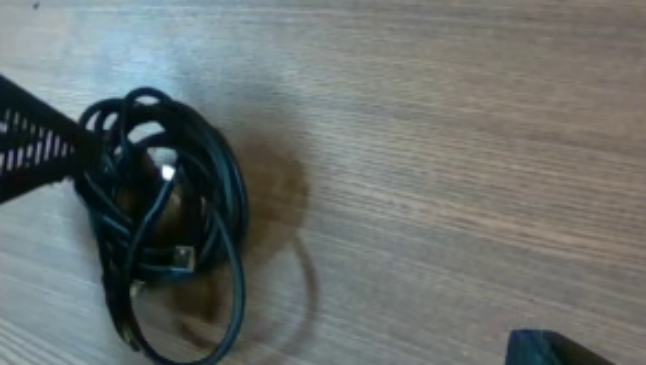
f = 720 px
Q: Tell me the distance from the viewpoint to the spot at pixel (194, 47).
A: 449 millimeters
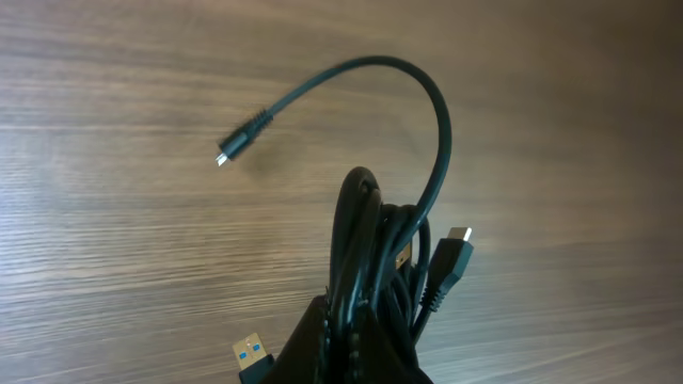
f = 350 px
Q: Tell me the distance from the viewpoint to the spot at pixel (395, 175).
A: 316 millimeters
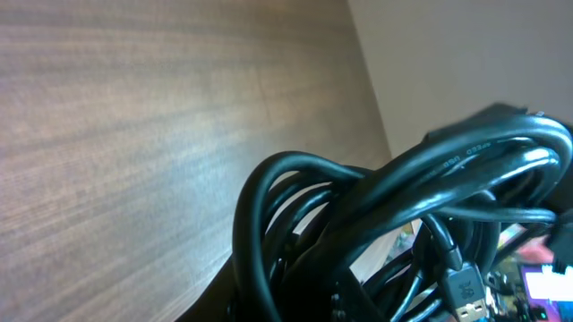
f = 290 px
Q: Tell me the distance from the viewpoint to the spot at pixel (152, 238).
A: 291 millimeters
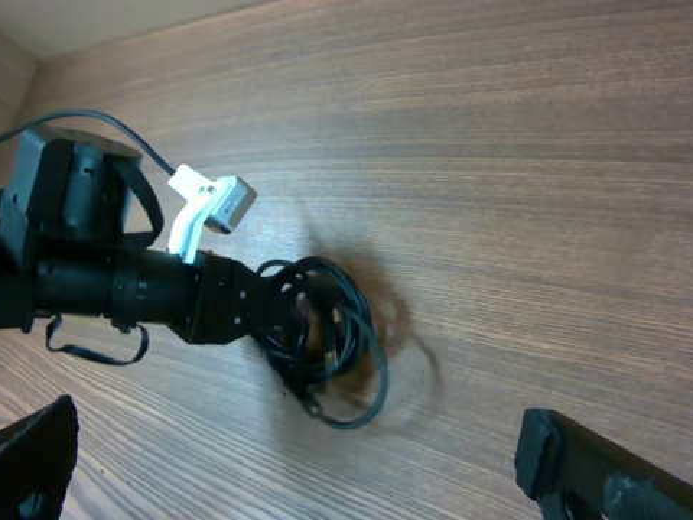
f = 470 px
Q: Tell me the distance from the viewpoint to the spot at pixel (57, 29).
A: 763 millimeters
